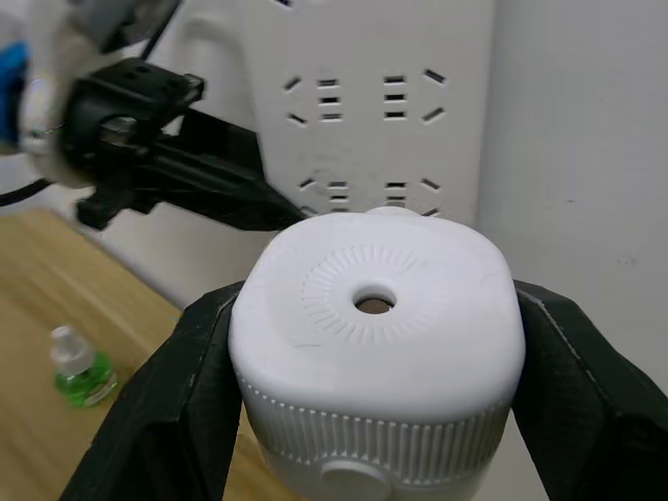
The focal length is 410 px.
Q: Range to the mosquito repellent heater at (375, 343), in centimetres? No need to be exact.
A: 7 cm
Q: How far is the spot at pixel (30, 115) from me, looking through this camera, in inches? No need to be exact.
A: 6 in
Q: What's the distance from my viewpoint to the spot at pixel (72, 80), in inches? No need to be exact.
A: 6 in
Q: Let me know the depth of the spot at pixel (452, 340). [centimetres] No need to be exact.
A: 7 cm
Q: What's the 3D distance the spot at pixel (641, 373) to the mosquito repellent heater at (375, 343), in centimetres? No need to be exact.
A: 4 cm
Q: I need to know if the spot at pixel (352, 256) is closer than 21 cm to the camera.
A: yes
